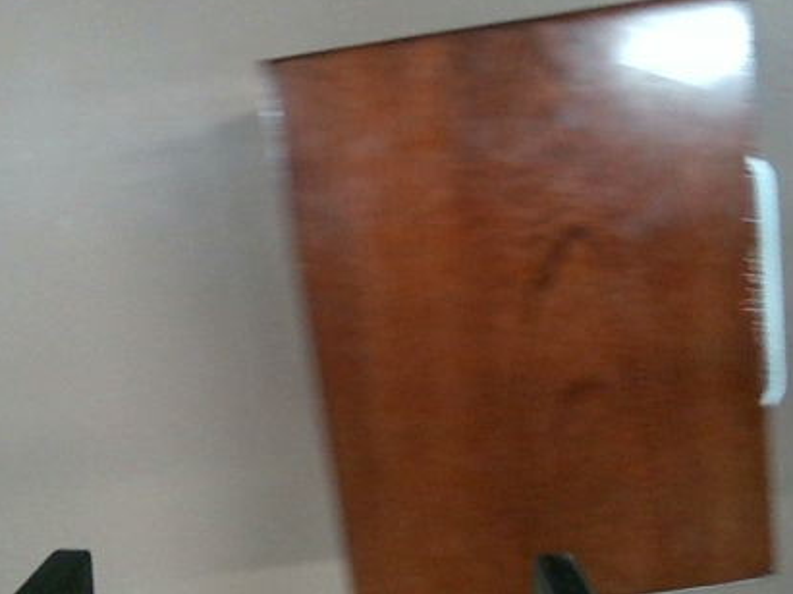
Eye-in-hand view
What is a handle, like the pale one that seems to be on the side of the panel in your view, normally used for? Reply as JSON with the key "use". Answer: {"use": "gripping something to pull it open or move it"}
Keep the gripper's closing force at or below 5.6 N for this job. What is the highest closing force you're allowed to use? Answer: The highest closing force I may use is 5.6 N.
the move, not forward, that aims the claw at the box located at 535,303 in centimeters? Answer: Right by 10.9 cm, up by 4.3 cm.
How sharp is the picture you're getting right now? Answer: Blurry and soft
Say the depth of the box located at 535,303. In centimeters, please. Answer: 42.0 cm.
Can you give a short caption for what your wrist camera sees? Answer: Glossy reddish-brown wooden panel against pale surface
